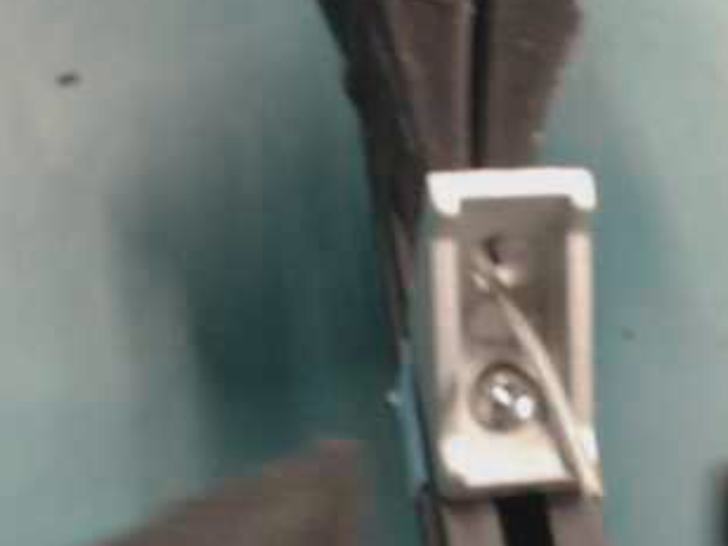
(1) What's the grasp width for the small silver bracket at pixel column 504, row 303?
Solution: Approximately 2.1 centimetres
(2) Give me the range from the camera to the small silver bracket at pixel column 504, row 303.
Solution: Approximately 18.3 centimetres
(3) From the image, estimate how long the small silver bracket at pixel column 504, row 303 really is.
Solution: Approximately 3.7 centimetres
